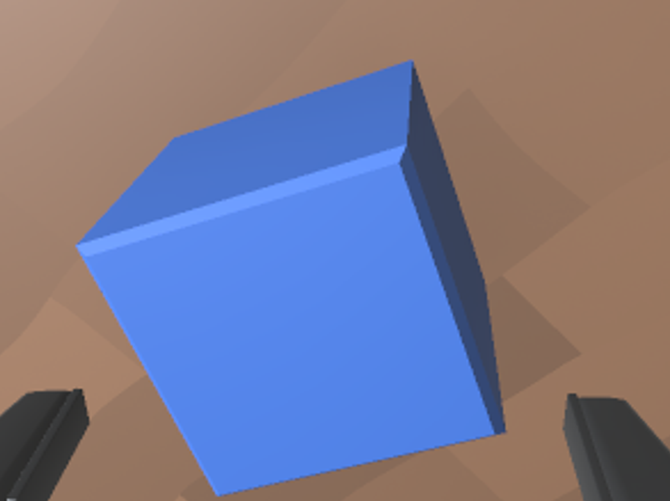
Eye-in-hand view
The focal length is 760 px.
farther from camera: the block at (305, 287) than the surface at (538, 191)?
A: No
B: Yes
A: No
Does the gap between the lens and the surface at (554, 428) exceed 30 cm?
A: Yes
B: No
B: No
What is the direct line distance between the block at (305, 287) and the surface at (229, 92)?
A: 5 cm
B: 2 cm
A: 5 cm
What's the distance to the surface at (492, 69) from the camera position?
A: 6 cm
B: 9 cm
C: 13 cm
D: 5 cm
C: 13 cm
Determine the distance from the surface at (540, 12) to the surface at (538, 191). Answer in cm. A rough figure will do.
3 cm
